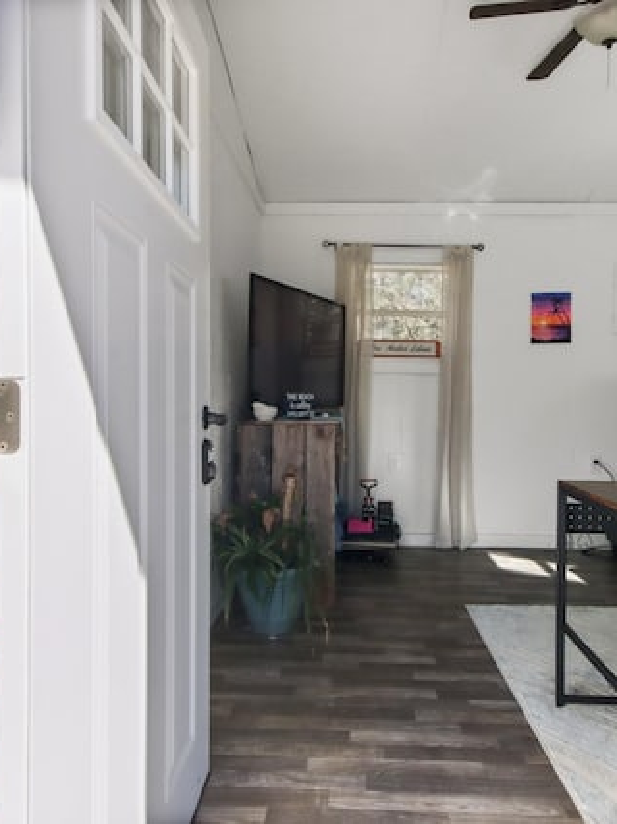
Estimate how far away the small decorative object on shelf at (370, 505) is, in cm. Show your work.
Edges: (374, 477), (374, 526)
Real size ≈ 36.5 cm
Apparent size = 526 − 477 = 49 px
Focal length ≈ 480 px
Distance = focal length × real size / apparent size = 480 × 36.5 / 49 = 357.6 cm
